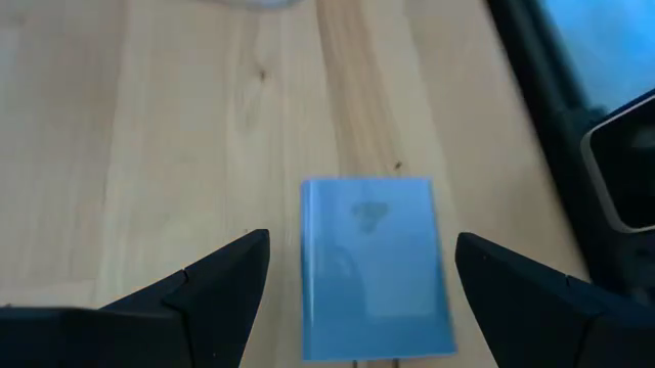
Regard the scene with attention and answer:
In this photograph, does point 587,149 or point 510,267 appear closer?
point 510,267

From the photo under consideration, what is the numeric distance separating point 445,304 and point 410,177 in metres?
0.060

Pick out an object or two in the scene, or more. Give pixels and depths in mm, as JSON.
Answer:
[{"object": "lavender charger block", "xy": [376, 268], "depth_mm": 102}]

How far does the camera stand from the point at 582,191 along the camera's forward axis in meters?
0.137

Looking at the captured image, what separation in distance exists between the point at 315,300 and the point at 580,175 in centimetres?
12.3

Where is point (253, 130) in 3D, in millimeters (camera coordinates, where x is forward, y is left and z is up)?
(149, 35, 26)

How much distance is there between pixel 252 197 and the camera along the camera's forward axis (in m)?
0.138

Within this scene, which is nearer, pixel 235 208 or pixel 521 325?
pixel 521 325

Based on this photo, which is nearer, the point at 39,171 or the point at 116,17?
the point at 39,171

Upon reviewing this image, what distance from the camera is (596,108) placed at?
0.513 feet

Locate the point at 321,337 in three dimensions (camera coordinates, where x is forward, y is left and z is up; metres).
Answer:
(0.095, 0.003, -0.043)

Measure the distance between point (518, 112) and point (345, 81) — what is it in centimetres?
8.8

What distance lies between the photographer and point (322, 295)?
0.098 metres

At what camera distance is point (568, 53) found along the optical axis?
176 mm

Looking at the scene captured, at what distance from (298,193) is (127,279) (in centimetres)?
7.2

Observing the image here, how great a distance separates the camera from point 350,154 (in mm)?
148

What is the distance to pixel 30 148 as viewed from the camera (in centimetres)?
13.8

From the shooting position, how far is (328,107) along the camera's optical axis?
0.513 feet
